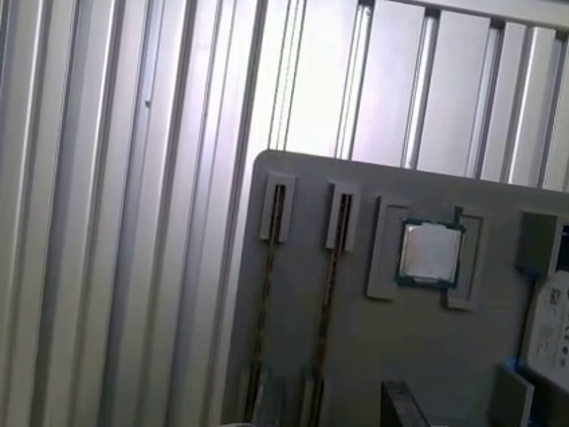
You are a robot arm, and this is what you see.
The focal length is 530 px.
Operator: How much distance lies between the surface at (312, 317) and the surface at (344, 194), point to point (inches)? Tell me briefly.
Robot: It's about 2.9 inches.
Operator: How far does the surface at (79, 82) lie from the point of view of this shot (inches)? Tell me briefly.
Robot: Around 12.1 inches.
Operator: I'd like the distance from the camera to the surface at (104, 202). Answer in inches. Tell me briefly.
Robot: The surface at (104, 202) sits about 12.2 inches away.
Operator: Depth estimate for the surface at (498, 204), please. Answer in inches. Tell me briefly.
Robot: Approximately 12.1 inches.
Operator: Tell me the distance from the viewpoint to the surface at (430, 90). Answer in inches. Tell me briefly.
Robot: Approximately 12.2 inches.
